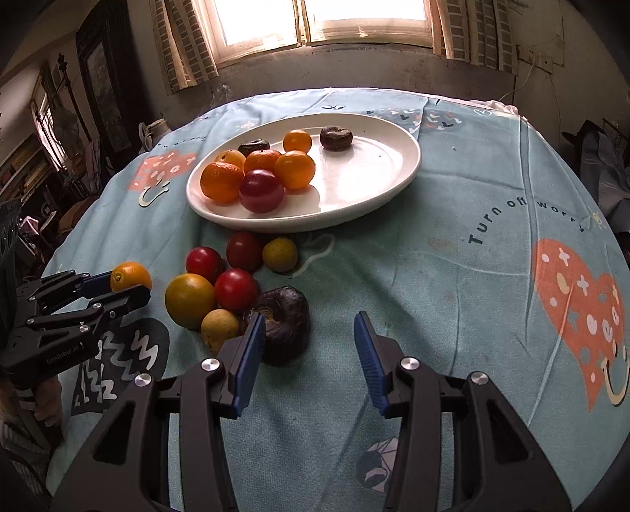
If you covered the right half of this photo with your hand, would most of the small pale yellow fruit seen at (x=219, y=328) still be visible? yes
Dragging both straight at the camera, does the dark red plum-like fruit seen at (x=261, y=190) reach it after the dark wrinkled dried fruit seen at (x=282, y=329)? yes
